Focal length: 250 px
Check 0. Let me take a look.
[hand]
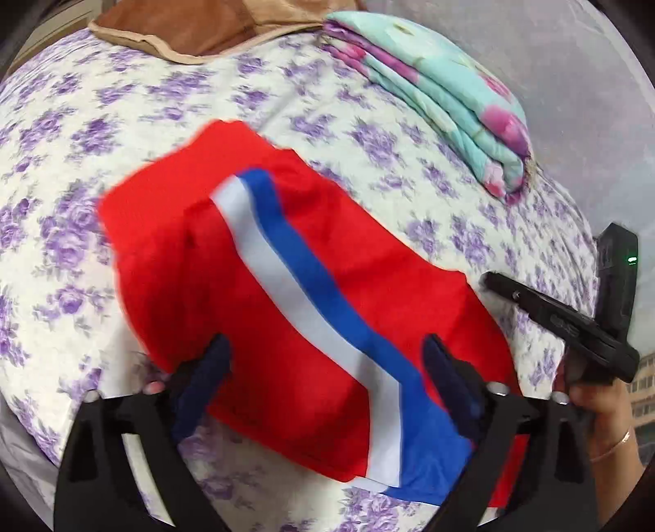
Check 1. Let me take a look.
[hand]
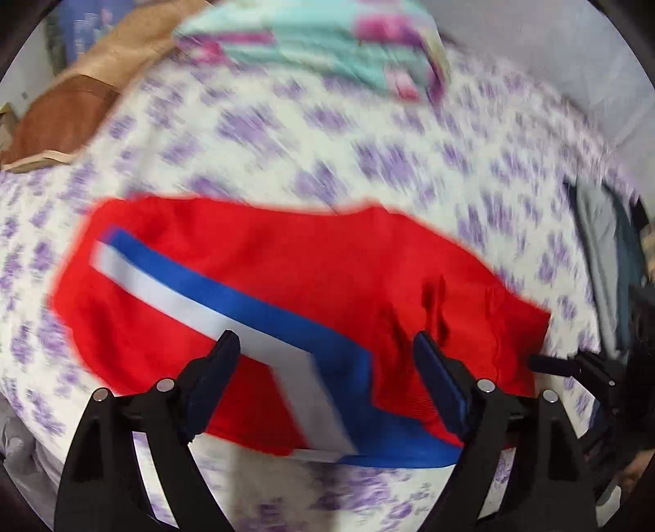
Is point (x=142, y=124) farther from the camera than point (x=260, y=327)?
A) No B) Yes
B
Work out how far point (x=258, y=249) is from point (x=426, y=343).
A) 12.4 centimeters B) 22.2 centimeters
A
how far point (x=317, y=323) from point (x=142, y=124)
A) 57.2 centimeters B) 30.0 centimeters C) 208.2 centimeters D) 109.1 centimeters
B
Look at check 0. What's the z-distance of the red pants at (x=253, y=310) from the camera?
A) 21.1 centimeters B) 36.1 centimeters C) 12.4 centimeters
C
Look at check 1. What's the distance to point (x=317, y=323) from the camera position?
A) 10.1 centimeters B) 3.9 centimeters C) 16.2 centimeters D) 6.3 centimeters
C
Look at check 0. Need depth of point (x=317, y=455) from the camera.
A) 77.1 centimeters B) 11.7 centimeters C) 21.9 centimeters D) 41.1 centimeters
B
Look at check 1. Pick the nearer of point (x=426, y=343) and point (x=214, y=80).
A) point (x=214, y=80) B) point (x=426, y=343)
B
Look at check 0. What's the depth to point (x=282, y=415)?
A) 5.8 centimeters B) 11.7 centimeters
B
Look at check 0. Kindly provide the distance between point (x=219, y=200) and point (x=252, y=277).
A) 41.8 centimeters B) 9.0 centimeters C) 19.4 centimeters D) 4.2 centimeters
D
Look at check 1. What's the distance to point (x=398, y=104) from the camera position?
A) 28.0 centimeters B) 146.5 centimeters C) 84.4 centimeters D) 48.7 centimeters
A
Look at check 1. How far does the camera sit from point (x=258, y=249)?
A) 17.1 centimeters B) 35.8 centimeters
A
